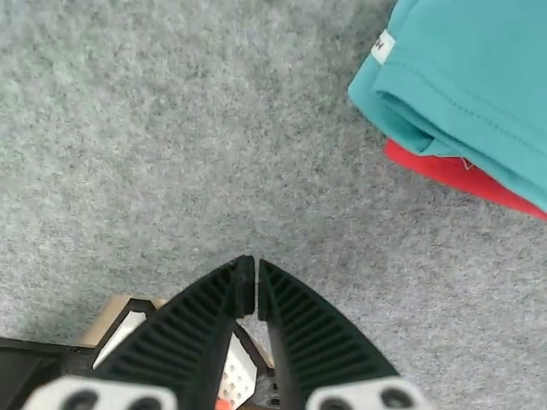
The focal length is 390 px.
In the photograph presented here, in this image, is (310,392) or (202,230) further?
(202,230)

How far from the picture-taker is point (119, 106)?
0.649 feet

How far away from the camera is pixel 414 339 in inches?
10.18

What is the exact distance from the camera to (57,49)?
18.7 centimetres

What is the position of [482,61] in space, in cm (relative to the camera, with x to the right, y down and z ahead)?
(7.7, -5.1, 14.1)

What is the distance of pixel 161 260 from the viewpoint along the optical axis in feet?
0.787

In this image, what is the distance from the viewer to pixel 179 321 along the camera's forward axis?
98mm

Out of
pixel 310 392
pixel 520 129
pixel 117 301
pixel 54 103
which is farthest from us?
pixel 117 301

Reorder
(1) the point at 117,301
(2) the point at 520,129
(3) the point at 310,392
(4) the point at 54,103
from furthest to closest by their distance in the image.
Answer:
1. (1) the point at 117,301
2. (4) the point at 54,103
3. (2) the point at 520,129
4. (3) the point at 310,392

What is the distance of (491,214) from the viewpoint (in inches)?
8.44

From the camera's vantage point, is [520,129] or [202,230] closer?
[520,129]

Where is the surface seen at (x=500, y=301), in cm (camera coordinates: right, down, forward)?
(14.2, 6.1, 24.1)

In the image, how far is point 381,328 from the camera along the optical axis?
0.256m

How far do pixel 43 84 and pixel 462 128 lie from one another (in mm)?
195

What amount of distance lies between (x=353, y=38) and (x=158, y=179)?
0.405 ft

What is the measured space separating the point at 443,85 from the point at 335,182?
3.09 inches

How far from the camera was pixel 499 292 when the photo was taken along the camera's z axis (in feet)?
0.781

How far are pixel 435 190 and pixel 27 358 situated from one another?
0.292 metres

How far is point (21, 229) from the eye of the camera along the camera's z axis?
23.5 centimetres

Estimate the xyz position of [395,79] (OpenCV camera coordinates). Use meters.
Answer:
(0.047, -0.046, 0.146)

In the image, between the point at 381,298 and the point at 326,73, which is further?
the point at 381,298

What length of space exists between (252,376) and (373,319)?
91 millimetres

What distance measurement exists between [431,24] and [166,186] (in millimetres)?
150
